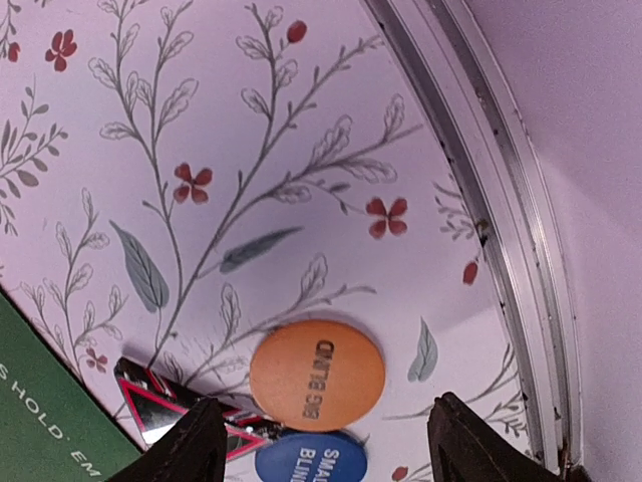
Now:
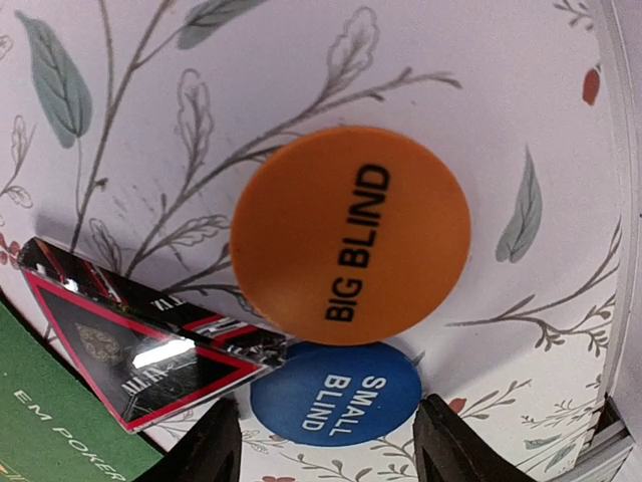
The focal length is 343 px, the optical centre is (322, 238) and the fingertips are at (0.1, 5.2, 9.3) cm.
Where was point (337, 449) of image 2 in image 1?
out of view
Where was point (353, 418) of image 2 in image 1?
[323, 477]
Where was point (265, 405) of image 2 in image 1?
[264, 467]
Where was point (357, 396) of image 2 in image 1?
[322, 462]
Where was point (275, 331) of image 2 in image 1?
[274, 421]
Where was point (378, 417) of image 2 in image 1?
[340, 477]
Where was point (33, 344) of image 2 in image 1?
[104, 420]
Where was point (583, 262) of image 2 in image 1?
[481, 376]
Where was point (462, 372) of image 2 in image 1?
[399, 448]
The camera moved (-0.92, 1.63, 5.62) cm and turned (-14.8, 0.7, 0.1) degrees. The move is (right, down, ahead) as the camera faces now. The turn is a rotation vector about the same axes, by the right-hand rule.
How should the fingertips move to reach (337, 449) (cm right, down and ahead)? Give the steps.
Match in image 1: out of view, so can't triangulate
Depth ~ 10.5 cm
Right of the camera ~ 0.5 cm
Down from the camera ~ 7.4 cm
Offset = (right, down, depth) - fingertips = (0.5, 7.4, 10.5) - (0.1, 5.2, 9.3) = (0.4, 2.2, 1.2) cm
Would closing now pinch that exact spot? no
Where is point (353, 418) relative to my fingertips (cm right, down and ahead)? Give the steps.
Match in image 1: (323, 477)
Lens distortion: too large to triangulate
Depth ~ 8.9 cm
Right of the camera ~ 0.9 cm
Down from the camera ~ 5.1 cm
Offset = (right, down, depth) - fingertips = (0.9, 5.1, 8.9) - (0.1, 5.2, 9.3) = (0.8, -0.1, -0.4) cm
Would closing now pinch that exact spot? yes
